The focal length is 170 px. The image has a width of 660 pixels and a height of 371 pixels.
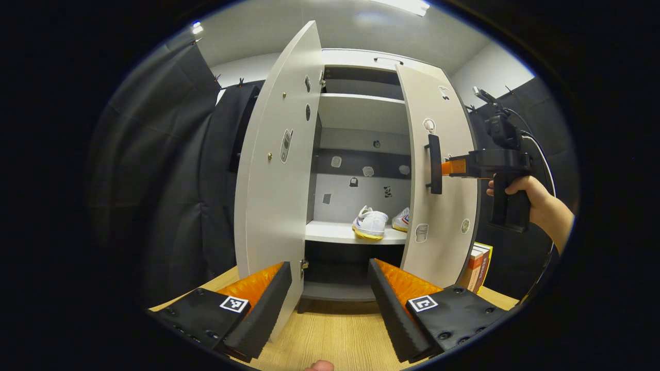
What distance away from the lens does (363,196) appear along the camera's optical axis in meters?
0.65

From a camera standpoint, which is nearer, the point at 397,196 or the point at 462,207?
the point at 462,207

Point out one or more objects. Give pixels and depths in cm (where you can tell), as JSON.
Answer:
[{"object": "shoe cabinet", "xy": [361, 113], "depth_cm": 51.7}, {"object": "dark handle", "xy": [434, 164]}, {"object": "wooden floor", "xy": [334, 334]}]

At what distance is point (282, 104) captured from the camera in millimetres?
172

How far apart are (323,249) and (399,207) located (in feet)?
1.22

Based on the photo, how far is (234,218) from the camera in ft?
0.40

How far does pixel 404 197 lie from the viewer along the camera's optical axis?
635 millimetres

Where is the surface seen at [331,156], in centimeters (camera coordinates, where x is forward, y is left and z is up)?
(65.2, -1.2, 14.8)

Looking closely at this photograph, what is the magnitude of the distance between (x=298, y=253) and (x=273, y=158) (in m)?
0.23

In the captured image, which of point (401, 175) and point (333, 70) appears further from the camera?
point (401, 175)

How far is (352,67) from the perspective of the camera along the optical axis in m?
0.42

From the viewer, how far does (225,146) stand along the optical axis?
0.82m

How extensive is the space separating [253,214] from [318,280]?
1.519 ft

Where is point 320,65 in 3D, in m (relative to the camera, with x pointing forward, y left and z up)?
(0.352, 0.024, 0.406)

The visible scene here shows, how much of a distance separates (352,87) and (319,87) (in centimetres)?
25.4

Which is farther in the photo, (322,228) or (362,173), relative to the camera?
(362,173)

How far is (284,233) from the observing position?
22.4 centimetres

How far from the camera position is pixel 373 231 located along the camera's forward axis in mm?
337
